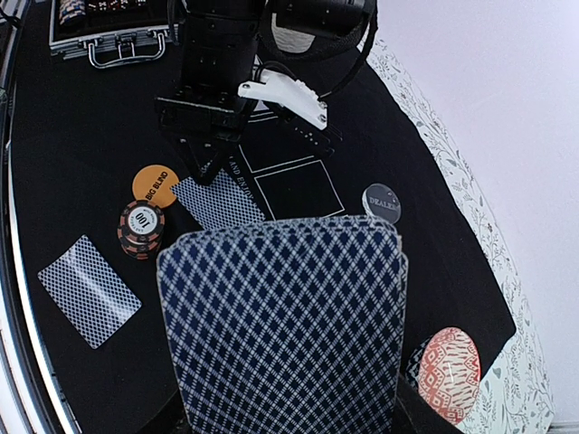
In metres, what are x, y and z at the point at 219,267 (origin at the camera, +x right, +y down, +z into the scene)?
(-0.015, 0.011, 0.062)

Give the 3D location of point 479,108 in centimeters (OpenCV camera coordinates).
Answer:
(37.5, -21.3, 50.9)

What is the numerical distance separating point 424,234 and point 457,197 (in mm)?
145

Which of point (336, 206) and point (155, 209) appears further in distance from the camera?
point (336, 206)

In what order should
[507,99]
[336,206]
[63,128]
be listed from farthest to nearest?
[507,99] > [336,206] > [63,128]

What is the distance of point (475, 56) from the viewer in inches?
18.87

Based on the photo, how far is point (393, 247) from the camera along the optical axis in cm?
6.4

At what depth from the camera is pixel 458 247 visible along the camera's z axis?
0.439 meters

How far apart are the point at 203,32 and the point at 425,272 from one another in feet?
1.248

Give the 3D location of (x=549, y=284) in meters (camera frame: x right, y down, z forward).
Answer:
(0.513, 0.138, 0.452)

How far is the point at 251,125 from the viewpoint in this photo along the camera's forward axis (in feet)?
1.202

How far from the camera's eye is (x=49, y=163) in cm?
24.2

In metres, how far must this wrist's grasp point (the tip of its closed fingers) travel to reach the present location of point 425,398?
0.314

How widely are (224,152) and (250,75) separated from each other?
63mm

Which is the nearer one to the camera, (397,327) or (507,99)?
(397,327)

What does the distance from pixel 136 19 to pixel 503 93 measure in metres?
0.642

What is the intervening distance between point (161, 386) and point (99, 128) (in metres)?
0.265

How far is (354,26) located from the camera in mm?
167

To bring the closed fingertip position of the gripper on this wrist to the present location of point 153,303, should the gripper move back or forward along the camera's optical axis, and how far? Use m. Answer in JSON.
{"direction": "forward", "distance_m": 0.149}

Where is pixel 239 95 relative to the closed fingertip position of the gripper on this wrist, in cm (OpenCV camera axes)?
(-3.9, -14.0, 11.8)

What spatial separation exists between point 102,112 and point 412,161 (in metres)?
0.449

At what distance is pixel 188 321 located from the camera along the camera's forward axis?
0.197ft

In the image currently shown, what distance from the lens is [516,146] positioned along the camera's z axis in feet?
1.534

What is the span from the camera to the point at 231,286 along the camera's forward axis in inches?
2.45

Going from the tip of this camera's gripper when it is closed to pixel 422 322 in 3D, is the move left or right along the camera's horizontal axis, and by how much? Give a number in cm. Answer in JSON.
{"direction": "right", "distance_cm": 16.6}

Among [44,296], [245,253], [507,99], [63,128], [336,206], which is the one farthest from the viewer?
[507,99]
